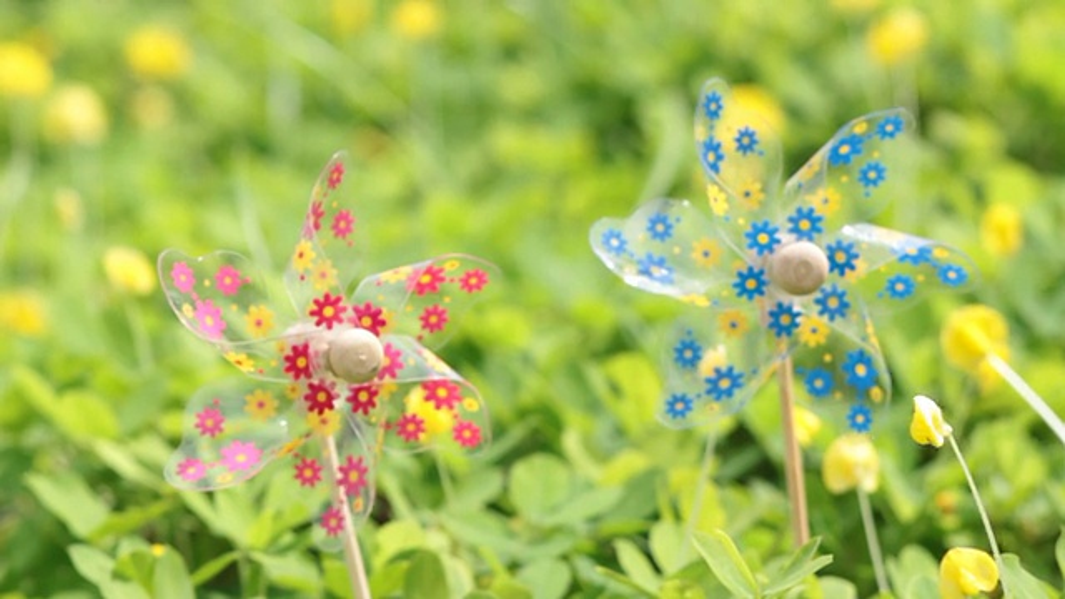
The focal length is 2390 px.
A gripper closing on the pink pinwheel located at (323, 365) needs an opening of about 9 centimeters.
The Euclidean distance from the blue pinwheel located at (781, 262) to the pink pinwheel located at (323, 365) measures 11 centimeters.
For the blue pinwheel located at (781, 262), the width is 9 centimeters.
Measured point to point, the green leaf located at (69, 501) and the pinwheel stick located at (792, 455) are 20 centimeters apart.
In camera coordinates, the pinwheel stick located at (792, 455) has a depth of 57 centimeters.
